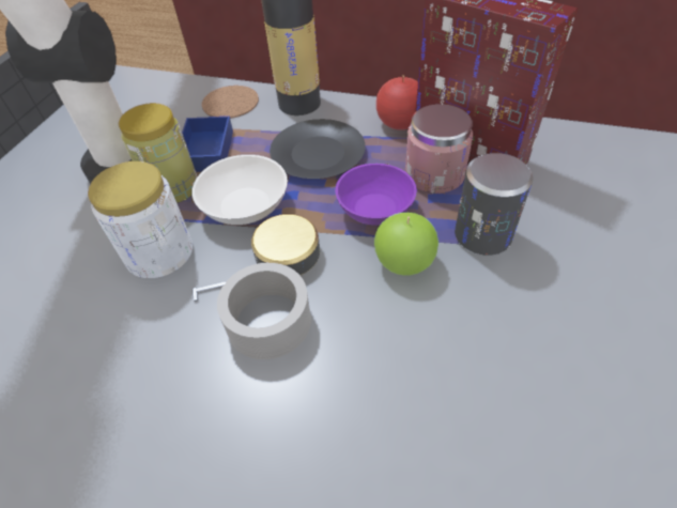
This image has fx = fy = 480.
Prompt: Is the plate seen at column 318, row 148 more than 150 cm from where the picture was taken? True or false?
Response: false

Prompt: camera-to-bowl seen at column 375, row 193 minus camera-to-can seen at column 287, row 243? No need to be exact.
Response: about 9 cm

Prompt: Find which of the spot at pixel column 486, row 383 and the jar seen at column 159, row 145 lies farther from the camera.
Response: the jar seen at column 159, row 145

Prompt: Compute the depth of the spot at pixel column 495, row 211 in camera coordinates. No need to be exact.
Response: about 55 cm

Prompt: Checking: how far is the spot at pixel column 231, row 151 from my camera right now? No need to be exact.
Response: about 78 cm

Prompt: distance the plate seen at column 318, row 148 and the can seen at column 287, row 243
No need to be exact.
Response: about 23 cm

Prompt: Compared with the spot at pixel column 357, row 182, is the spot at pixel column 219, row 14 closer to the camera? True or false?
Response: false

